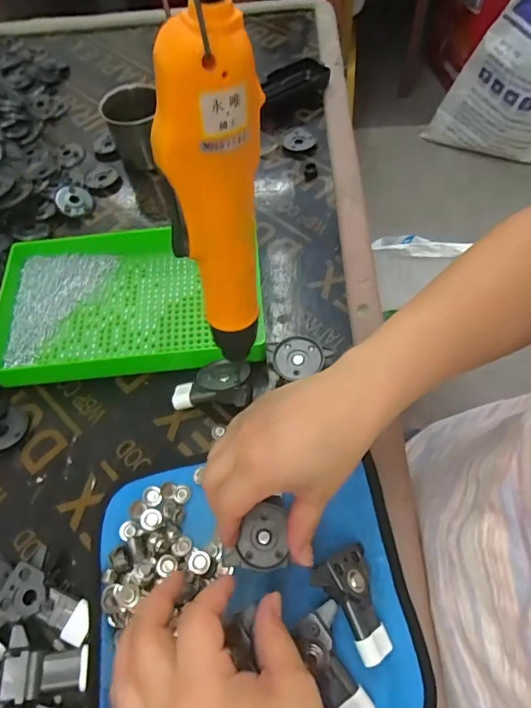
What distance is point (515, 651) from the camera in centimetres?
25.2

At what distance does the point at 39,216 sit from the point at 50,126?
7.23 inches

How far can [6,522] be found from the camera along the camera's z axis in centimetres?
36.5

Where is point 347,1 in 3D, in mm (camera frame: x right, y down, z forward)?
(216, -930, 1224)

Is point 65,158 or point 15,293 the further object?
point 65,158

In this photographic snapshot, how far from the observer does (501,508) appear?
0.915 ft

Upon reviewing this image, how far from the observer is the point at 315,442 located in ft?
0.872

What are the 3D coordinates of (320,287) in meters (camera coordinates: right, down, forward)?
(0.055, -0.066, 0.458)

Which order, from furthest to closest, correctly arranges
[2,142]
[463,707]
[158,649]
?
[2,142] → [463,707] → [158,649]

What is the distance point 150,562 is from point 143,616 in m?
0.088

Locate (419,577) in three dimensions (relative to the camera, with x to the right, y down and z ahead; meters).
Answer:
(0.106, 0.154, 0.317)

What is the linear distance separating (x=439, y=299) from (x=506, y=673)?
219mm

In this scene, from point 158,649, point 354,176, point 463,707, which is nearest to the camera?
point 158,649

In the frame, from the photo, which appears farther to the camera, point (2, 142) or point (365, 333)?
point (2, 142)

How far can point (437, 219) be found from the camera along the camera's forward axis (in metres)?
1.954

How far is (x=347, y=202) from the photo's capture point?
19.66 inches

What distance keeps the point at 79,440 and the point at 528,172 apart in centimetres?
202.5

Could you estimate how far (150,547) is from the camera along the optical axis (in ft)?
1.089

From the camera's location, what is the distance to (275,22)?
0.727 m

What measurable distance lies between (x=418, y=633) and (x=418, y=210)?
1.894 meters

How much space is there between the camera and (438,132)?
185.0 cm

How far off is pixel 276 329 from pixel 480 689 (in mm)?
301

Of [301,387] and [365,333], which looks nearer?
[301,387]
